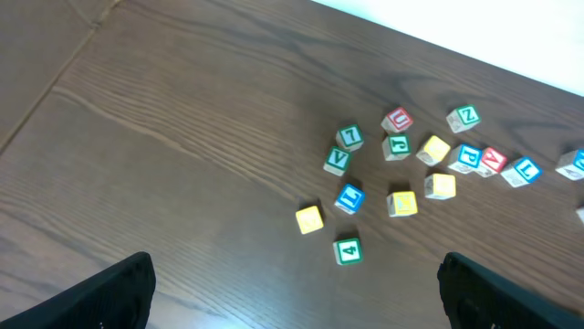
Tell me the width of the blue cube near <351, 196> in the real world. Measure in m.

about 0.031 meters

Tell me the width of the yellow cube near <308, 218> in the real world. Measure in m.

about 0.031 meters

What's the depth of the yellow cube near <308, 218> in this frame in m?

about 0.403 meters

Along the viewing direction, how far away is the yellow block near <436, 147> in m?

about 0.432 meters

